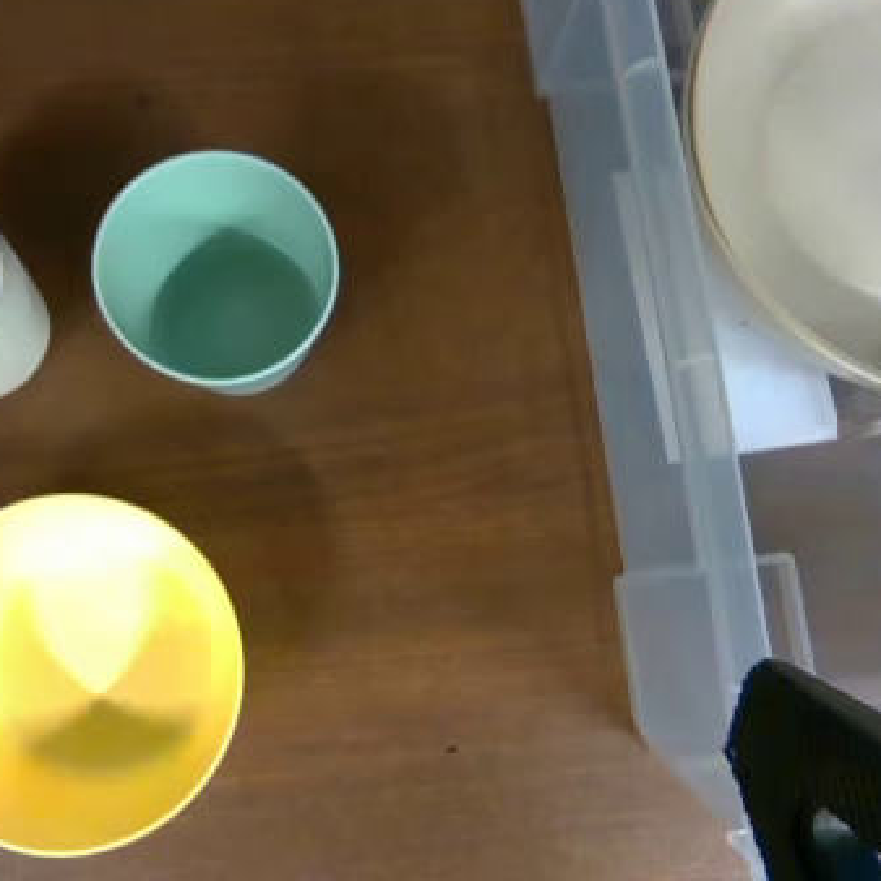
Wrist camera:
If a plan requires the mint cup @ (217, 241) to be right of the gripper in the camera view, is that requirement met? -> no
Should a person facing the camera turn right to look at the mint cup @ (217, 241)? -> yes
